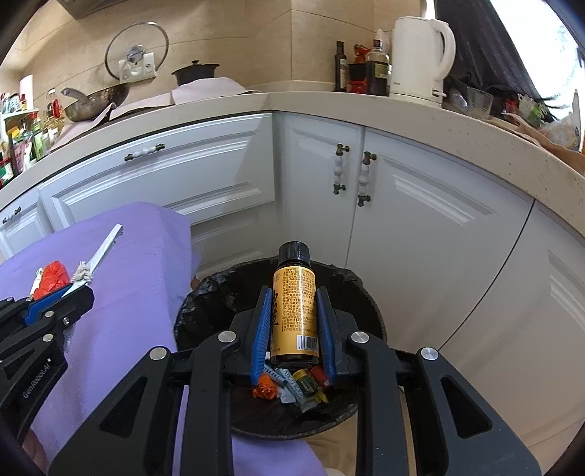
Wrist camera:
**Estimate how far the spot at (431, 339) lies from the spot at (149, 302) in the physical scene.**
~51.0cm

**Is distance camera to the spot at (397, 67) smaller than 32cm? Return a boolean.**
false

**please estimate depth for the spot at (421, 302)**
~40.1cm

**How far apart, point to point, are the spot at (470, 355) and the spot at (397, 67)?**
~67.7cm

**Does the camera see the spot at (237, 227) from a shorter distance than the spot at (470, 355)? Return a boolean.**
false

